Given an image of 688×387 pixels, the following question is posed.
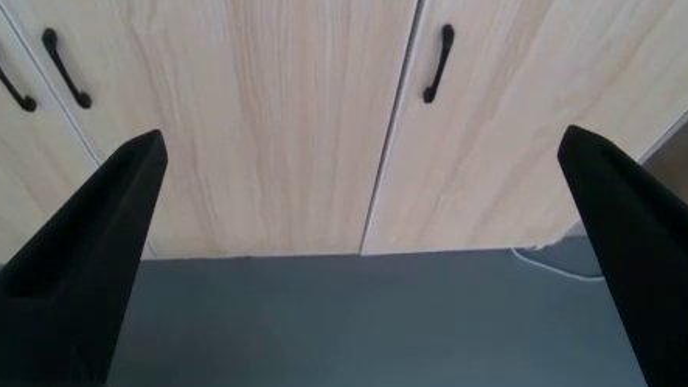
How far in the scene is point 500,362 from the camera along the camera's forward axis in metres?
1.15

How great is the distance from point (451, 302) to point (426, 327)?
0.277ft

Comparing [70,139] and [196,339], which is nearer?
[70,139]

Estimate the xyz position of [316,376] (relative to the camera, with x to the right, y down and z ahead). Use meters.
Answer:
(-0.062, 0.397, 1.117)

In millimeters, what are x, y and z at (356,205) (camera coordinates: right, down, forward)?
(24, 28, 1082)

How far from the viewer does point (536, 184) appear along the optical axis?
106.0cm

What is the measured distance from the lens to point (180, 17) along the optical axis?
1.869 feet

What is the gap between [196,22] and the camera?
579 millimetres

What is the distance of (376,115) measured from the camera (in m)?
0.79

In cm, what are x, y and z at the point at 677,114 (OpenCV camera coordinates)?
(55.7, -13.3, 85.8)

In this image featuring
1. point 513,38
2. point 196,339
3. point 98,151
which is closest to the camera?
point 513,38

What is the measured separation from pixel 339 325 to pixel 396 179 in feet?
1.27

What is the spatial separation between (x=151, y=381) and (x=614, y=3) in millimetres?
1086

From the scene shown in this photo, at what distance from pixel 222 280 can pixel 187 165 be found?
1.345ft

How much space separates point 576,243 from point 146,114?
1.06 metres

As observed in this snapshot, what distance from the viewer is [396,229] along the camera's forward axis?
1199mm

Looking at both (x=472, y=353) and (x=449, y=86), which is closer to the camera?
(x=449, y=86)

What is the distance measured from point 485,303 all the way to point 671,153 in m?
0.64

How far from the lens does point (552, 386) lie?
114.0 cm

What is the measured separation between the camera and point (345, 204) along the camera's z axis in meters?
1.07

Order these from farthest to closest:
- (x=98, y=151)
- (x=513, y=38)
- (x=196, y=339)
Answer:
(x=196, y=339)
(x=98, y=151)
(x=513, y=38)

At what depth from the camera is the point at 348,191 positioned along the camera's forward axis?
1.02 meters

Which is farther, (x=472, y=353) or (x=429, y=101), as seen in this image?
(x=472, y=353)
